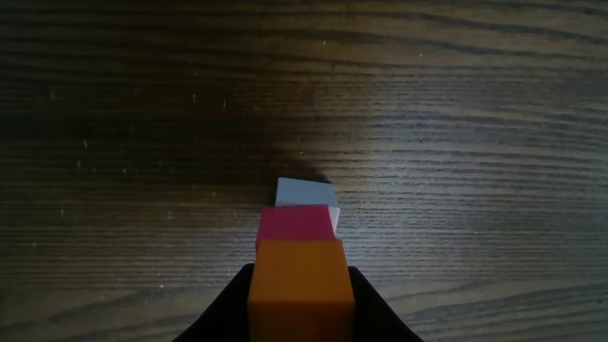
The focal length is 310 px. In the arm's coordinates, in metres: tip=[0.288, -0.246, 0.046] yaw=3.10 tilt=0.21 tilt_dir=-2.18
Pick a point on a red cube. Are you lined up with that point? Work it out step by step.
Red cube: pixel (296, 225)
Going straight down, the gripper lands at: (298, 285)
Offset right in the image ≈ 0.000 m
Offset up in the image ≈ 0.013 m
Image right, in the arm's axes = (cos(yaw), sin(yaw)) = (cos(3.10), sin(3.10)) = (-0.999, 0.042)
Image up, in the arm's axes = (-sin(yaw), cos(yaw)) = (-0.042, -0.999)
Move = offset right * image right + offset up * image up = 0.000 * (-0.999, 0.042) + 0.013 * (-0.042, -0.999) = (-0.001, -0.013) m
New position = tip + move = (0.288, -0.246) + (-0.001, -0.013) = (0.287, -0.259) m
Length of the move = sqrt((-0.001)^2 + (-0.013)^2) = 0.013 m
Lined up (within 0.02 m)? 0.013 < 0.02, so yes
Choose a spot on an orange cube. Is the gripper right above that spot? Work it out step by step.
Orange cube: pixel (299, 284)
Going straight down, the gripper lands at: (298, 285)
Offset right in the image ≈ 0.000 m
Offset up in the image ≈ 0.012 m
Image right, in the arm's axes = (cos(yaw), sin(yaw)) = (cos(3.10), sin(3.10)) = (-0.999, 0.042)
Image up, in the arm's axes = (-sin(yaw), cos(yaw)) = (-0.042, -0.999)
Move = offset right * image right + offset up * image up = 0.000 * (-0.999, 0.042) + 0.012 * (-0.042, -0.999) = (-0.001, -0.012) m
New position = tip + move = (0.288, -0.246) + (-0.001, -0.012) = (0.287, -0.258) m
Length of the move = sqrt((-0.001)^2 + (-0.012)^2) = 0.012 m
Lined up (within 0.02 m)? 0.012 < 0.02, so yes
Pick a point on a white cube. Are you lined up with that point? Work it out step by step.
White cube: pixel (308, 193)
Going straight down, the gripper lands at: (298, 285)
Offset right in the image ≈ 0.006 m
Offset up in the image ≈ 0.014 m
Image right, in the arm's axes = (cos(yaw), sin(yaw)) = (cos(3.10), sin(3.10)) = (-0.999, 0.042)
Image up, in the arm's axes = (-sin(yaw), cos(yaw)) = (-0.042, -0.999)
Move = offset right * image right + offset up * image up = 0.006 * (-0.999, 0.042) + 0.014 * (-0.042, -0.999) = (-0.007, -0.014) m
New position = tip + move = (0.288, -0.246) + (-0.007, -0.014) = (0.281, -0.260) m
Length of the move = sqrt((-0.007)^2 + (-0.014)^2) = 0.016 m
Lined up (within 0.02 m)? 0.016 < 0.02, so yes
